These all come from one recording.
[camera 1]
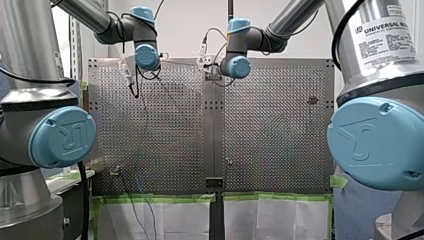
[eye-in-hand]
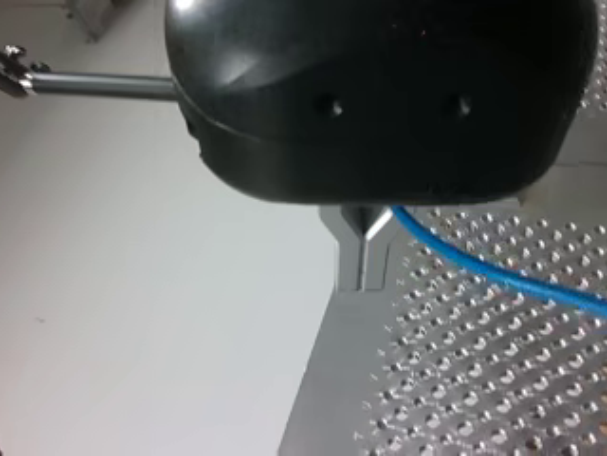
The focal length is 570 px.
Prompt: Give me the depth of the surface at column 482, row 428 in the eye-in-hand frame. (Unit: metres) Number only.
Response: 0.350

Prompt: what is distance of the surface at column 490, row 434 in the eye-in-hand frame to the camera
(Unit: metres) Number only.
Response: 0.347

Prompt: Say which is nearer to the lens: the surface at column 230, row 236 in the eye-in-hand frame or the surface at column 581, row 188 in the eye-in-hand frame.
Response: surface at column 581, row 188 in the eye-in-hand frame

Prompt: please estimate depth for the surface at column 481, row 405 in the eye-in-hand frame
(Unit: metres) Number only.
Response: 0.359

